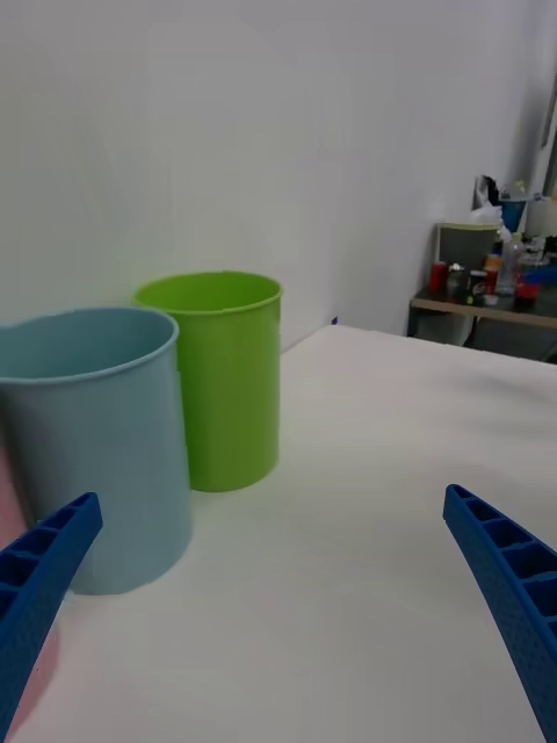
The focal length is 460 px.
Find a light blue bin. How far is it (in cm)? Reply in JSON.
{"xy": [107, 403], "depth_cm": 33.2}
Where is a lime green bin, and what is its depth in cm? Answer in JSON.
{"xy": [229, 341], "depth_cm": 45.3}
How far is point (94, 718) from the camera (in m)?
0.32
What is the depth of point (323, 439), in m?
0.63
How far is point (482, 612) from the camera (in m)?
0.39
